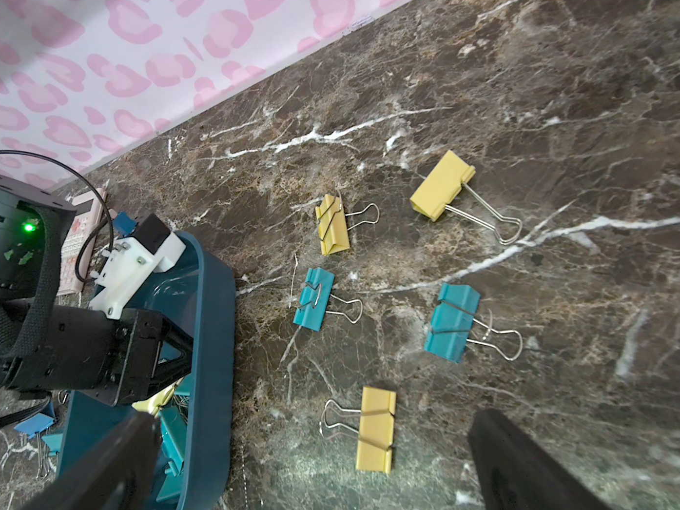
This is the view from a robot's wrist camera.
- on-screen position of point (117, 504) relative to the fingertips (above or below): below
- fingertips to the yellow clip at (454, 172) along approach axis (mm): 207
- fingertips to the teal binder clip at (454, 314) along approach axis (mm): 127
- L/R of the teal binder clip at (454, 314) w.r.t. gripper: right
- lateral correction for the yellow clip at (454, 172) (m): right: 0.118
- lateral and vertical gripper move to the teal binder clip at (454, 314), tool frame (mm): right: 103 and down: 59
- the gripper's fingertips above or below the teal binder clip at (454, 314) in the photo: below
